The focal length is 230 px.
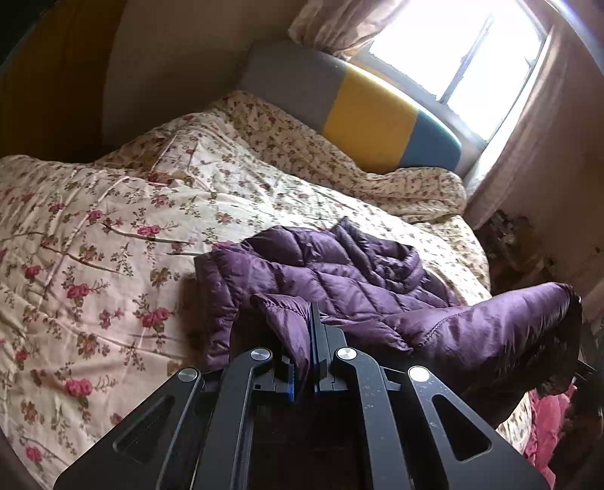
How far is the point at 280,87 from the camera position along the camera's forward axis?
2.328 feet

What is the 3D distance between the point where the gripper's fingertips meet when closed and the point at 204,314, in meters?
0.109

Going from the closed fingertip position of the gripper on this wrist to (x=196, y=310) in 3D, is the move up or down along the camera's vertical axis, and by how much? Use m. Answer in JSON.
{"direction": "down", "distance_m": 0.024}

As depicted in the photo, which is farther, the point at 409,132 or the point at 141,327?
the point at 409,132

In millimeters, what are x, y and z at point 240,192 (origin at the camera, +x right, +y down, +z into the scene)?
(-134, -133, 484)

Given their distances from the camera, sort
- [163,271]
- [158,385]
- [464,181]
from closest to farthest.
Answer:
[158,385] → [163,271] → [464,181]

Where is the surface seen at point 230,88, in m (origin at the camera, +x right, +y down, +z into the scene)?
(-0.278, -0.647, 0.717)

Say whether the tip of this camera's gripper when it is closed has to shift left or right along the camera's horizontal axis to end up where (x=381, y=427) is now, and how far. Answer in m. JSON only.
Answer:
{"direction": "right", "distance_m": 0.021}

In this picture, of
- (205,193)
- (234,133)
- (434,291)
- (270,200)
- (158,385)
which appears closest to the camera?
(158,385)

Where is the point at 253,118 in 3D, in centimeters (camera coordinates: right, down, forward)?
(-17.8, -49.4, 73.9)

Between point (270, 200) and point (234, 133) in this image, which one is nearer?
point (270, 200)

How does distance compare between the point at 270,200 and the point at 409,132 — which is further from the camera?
the point at 409,132

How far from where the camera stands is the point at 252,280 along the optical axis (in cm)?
21.6

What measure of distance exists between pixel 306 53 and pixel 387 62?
0.582 m

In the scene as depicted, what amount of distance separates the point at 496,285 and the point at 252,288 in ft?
6.575

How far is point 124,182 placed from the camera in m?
0.278

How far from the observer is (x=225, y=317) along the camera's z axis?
18.8 cm

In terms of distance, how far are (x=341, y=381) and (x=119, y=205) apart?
33.3 cm

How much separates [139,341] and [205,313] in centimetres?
7.6

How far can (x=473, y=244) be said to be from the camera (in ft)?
2.824

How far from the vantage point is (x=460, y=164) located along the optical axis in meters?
1.193

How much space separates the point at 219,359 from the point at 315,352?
0.113 metres

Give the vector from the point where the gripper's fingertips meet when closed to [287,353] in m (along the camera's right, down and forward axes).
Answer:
(-0.005, 0.005, -0.044)

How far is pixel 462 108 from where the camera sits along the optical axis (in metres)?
1.009

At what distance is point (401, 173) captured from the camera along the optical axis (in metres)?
0.916

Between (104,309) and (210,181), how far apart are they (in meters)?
0.348
